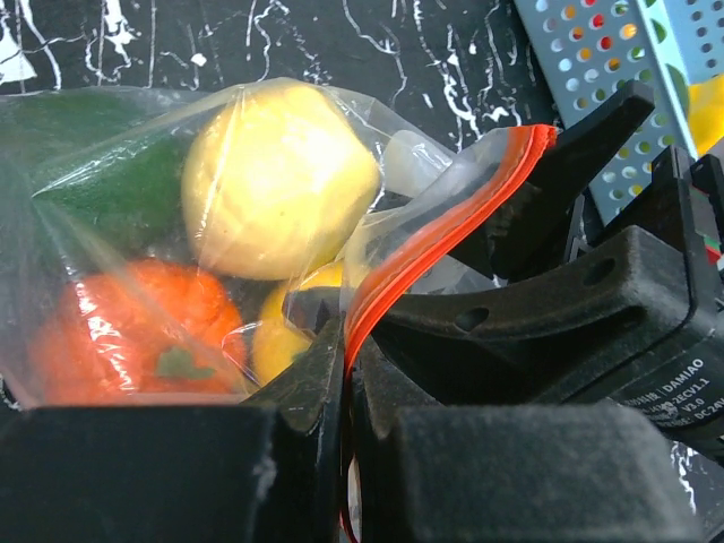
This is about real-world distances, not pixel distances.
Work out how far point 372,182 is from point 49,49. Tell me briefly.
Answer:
Point 372,182 and point 49,49 sit about 15.9 centimetres from each other.
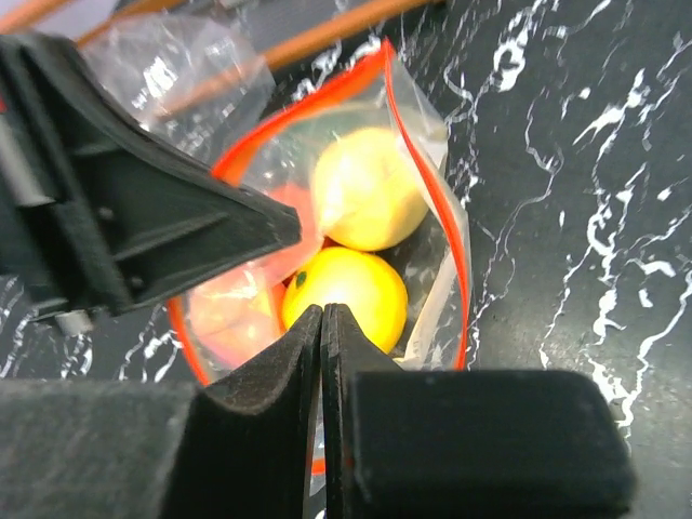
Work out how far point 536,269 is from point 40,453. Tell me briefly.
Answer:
Point 536,269 and point 40,453 sit about 29.2 centimetres from each other.
